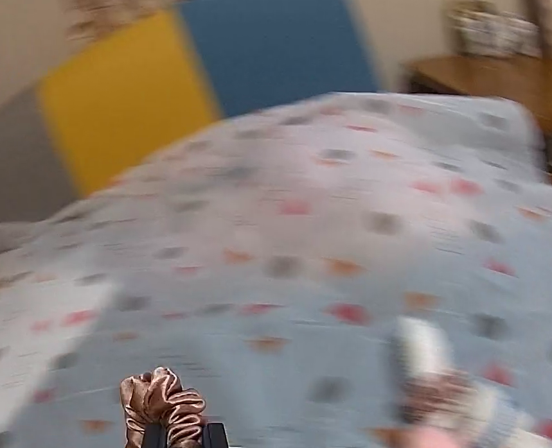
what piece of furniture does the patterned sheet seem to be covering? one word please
bed
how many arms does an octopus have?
eight arms
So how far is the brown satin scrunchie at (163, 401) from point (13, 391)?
About 474 millimetres, straight-line.
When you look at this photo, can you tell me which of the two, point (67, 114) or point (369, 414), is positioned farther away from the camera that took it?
Point (67, 114) lies farther out.
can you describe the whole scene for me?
it's a blurry view over a pale sheet dotted with small red, orange and grey shapes, with yellow, blue and grey panels behind it. a shiny brown scrunchie is at the bottom by the dark gripper tips, and a blurry white and pink item is at the lower right. a wooden surface with some pale things on it is in the top right corner.
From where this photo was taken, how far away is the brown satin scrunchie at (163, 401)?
I'd say 106 millimetres.
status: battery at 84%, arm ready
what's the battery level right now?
the battery is at 84%.
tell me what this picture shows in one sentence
a shiny brown scrunchie sits at the gripper's tips, above a pale blue sheet with a scattered red, orange and grey pattern.
